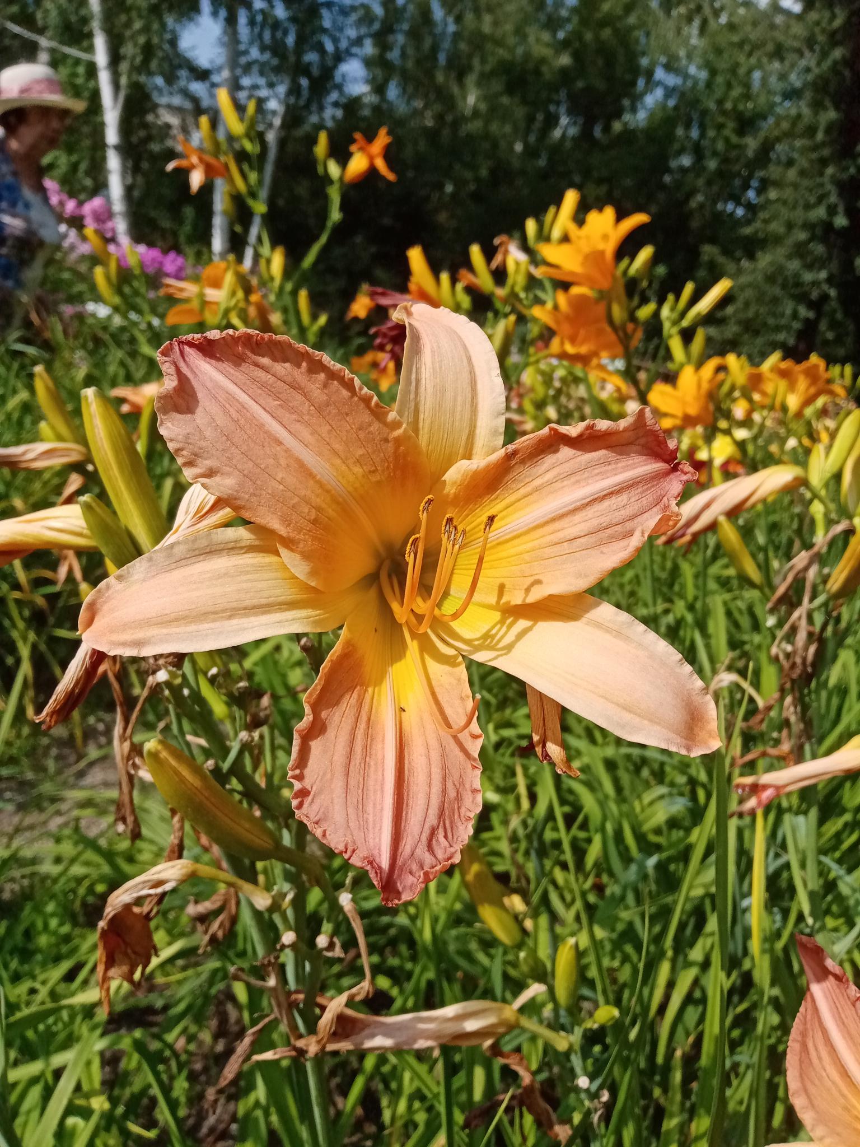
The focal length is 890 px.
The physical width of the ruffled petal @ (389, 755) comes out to 4 cm.
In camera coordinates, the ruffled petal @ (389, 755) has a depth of 19 cm.
